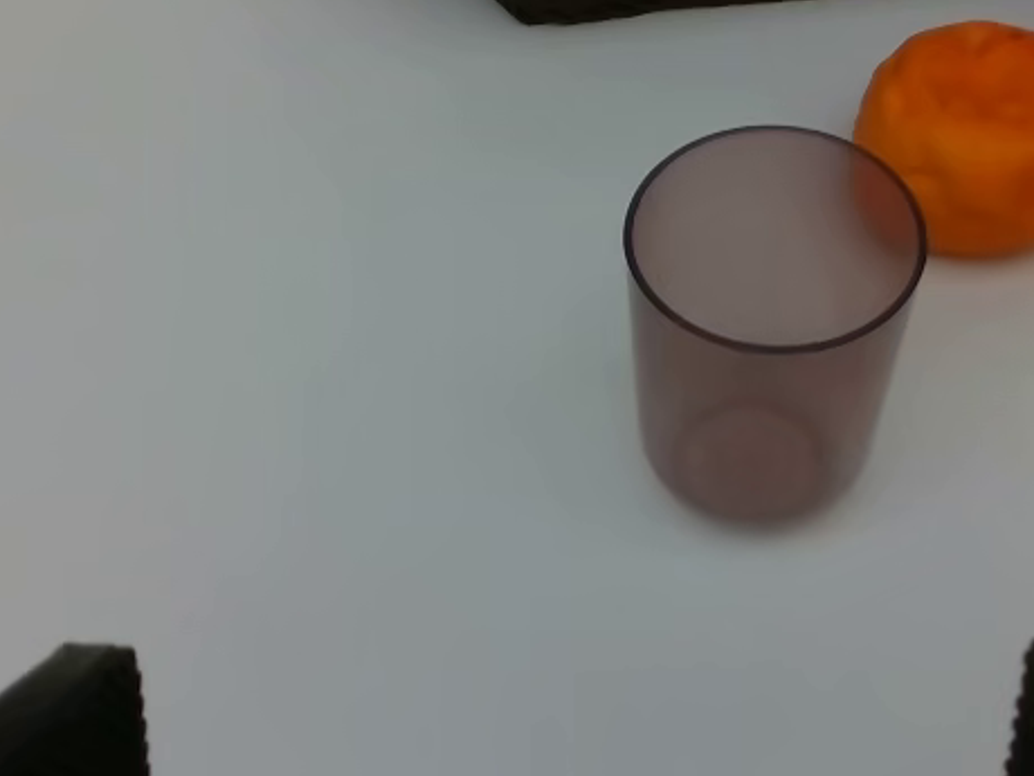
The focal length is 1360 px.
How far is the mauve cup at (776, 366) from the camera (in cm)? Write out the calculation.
True span ≈ 10.8 cm
Edge pixels: (776, 129), (776, 520)
Span in the image = 520 − 129 = 391 px
Depth = focal length × true span / span in the image = 1360 × 10.8 / 391 = 37.6 cm
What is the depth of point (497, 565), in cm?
39.4
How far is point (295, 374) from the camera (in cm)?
43.5
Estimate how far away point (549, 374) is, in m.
0.430
